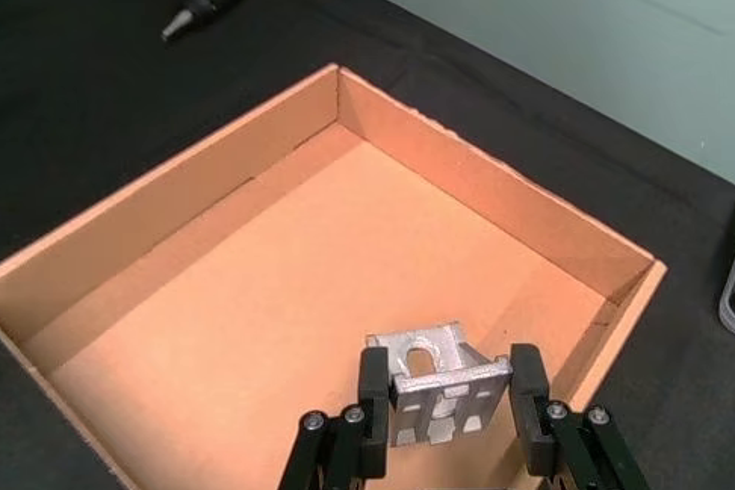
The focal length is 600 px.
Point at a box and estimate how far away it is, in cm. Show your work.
Position in the image: (203, 307)
Opposite edges: (97, 451), (538, 186)
Size in pixels = sqrt((538 - 97)^2 + (451 - 186)^2) = 514 px
Physical size: about 21.5 cm
Depth = focal length * physical size / size in pixels = 600 * 21.5 / 514 = 25.1 cm
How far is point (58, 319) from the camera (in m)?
0.254
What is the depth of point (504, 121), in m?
0.379
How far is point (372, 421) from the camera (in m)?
0.138
